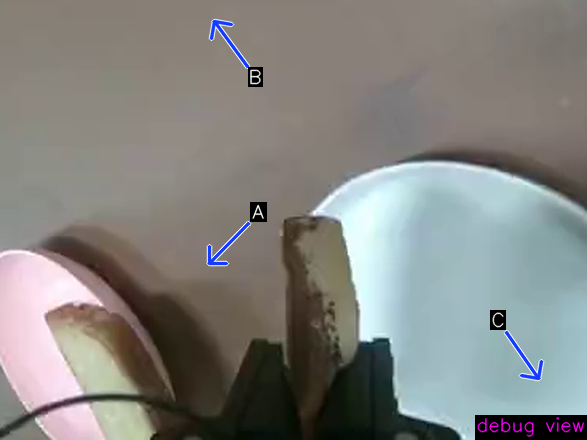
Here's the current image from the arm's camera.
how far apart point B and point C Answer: about 8.7in
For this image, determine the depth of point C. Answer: about 10.3in
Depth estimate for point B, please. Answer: about 11.7in
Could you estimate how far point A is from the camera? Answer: about 14.6in
